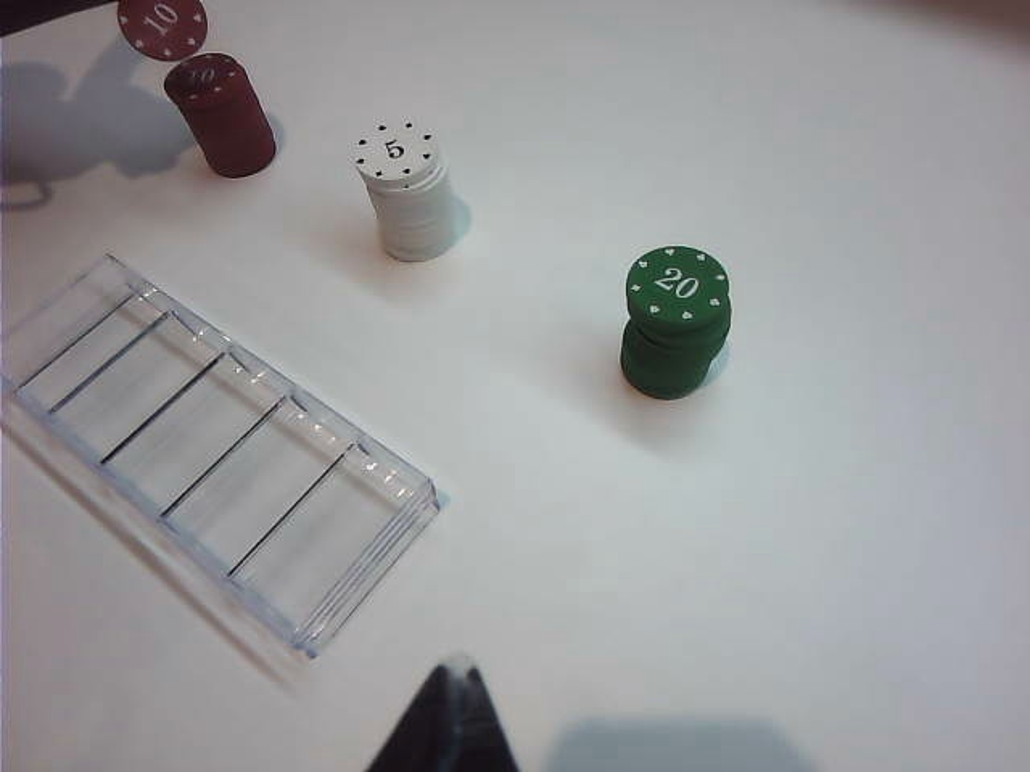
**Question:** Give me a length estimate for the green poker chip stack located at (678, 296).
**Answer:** ~64 millimeters

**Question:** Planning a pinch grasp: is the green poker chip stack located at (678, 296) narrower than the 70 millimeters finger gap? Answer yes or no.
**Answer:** yes

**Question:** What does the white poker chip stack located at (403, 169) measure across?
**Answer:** ~36 millimeters

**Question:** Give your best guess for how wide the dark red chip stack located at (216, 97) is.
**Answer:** ~36 millimeters

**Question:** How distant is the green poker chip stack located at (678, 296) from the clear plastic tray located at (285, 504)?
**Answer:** ~180 millimeters

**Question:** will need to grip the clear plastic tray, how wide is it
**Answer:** ~83 millimeters

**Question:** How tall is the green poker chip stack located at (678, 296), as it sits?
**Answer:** ~55 millimeters

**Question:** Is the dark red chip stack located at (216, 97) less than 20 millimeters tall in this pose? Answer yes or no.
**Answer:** no

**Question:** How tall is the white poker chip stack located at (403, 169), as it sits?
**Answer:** ~55 millimeters

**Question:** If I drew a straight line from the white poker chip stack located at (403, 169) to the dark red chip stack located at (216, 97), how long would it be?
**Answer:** ~119 millimeters

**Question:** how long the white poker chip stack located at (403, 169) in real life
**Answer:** ~64 millimeters

